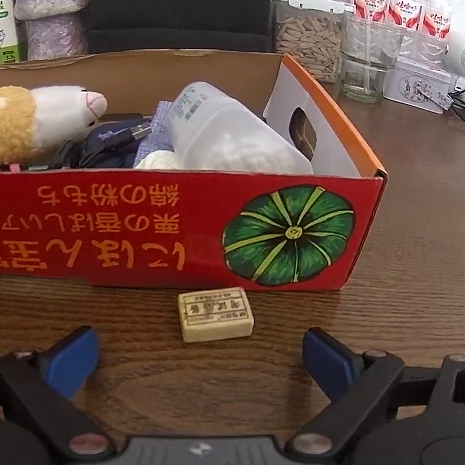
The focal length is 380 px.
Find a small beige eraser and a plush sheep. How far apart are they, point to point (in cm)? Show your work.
Small beige eraser: at (208, 314), depth ≈ 16.4 cm
Plush sheep: at (15, 125), depth ≈ 22.7 cm
Gap across the image ≈ 17.0 cm
Depth gap = 22.7 - 16.4 = 6.3 cm
Distance = √(gap across the image² + depth gap²) = √(17.0² + 6.3²) = 18.1 cm
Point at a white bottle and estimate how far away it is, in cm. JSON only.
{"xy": [436, 23], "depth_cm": 44.5}
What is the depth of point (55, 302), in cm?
18.0
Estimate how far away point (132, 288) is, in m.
0.189
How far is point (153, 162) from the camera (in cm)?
19.0
